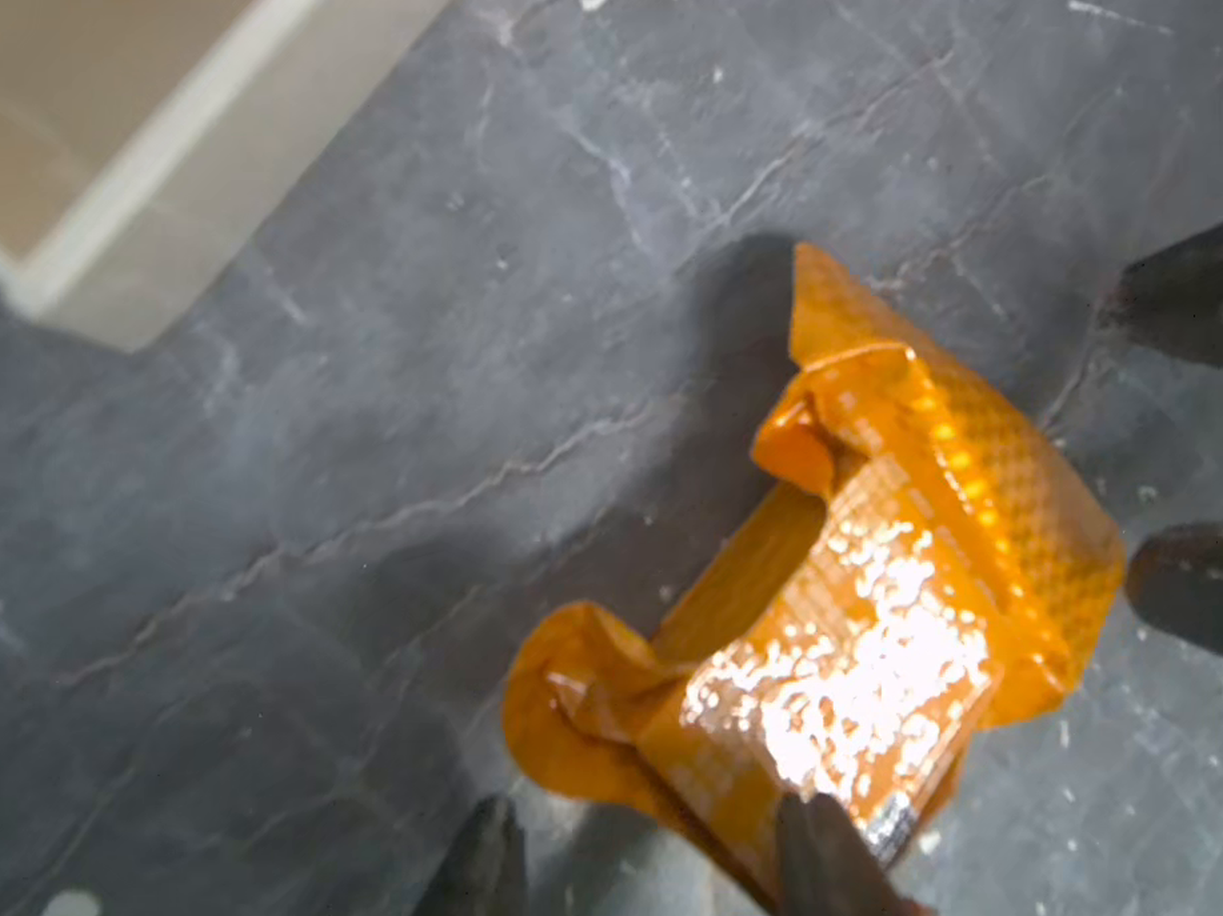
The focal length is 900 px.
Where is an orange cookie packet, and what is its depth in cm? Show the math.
Location: (892, 620)
Edge pixels: (681, 835), (991, 388)
Apparent size = √((991 − 681)² + (835 − 388)²) = 544 px
Physical size ≈ 6.1 cm
Depth = focal length × physical size ÷ apparent size = 900 × 6.1 ÷ 544 = 10.1 cm
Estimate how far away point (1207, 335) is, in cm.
13.9
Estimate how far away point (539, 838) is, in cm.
10.4
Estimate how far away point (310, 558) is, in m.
0.10
